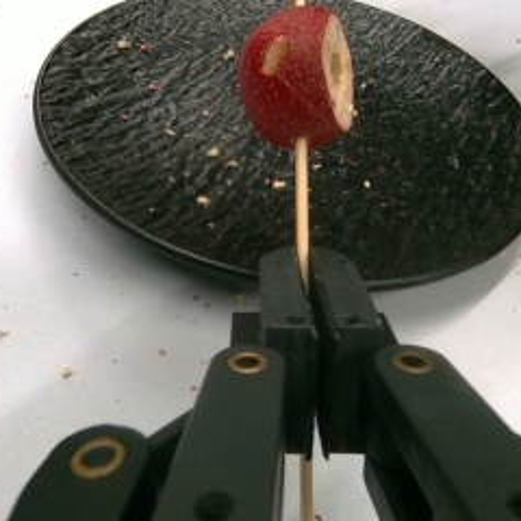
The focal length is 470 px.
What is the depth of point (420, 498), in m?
0.065
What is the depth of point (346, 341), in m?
0.075
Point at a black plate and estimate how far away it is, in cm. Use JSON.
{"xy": [428, 183], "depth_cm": 18.9}
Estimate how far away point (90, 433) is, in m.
0.061
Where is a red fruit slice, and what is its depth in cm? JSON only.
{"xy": [296, 64], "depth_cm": 9.2}
